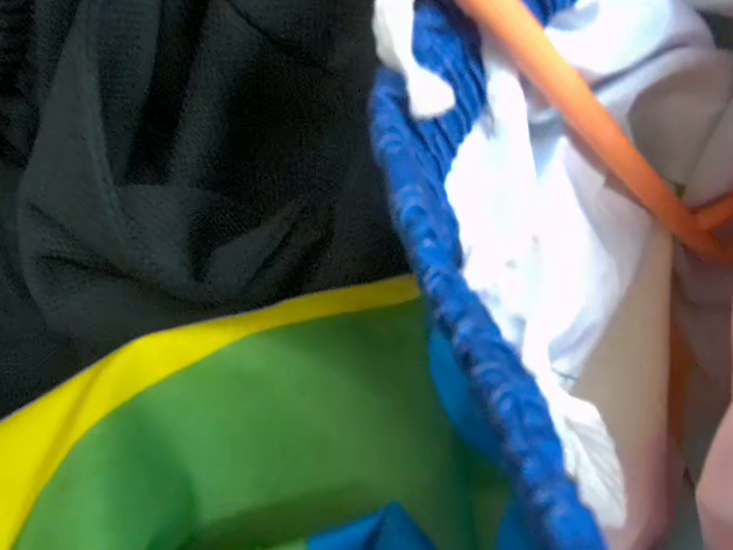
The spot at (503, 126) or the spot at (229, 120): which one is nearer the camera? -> spot at (503, 126)
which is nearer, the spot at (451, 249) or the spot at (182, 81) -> spot at (451, 249)
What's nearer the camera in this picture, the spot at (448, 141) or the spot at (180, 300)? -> spot at (448, 141)
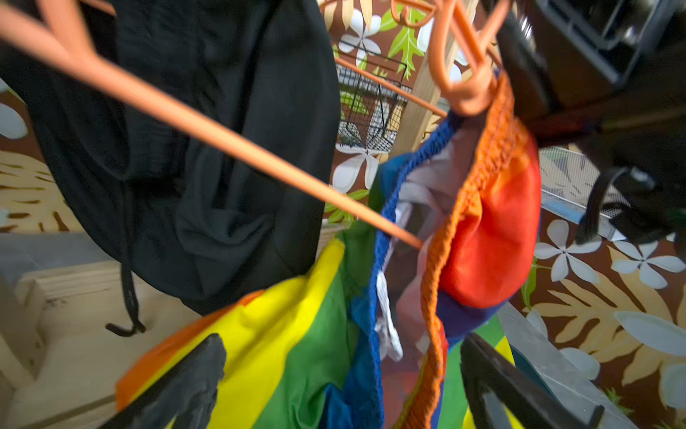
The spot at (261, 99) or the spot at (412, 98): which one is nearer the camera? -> spot at (261, 99)
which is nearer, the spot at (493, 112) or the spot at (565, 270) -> spot at (493, 112)
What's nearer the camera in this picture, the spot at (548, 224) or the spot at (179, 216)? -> spot at (179, 216)
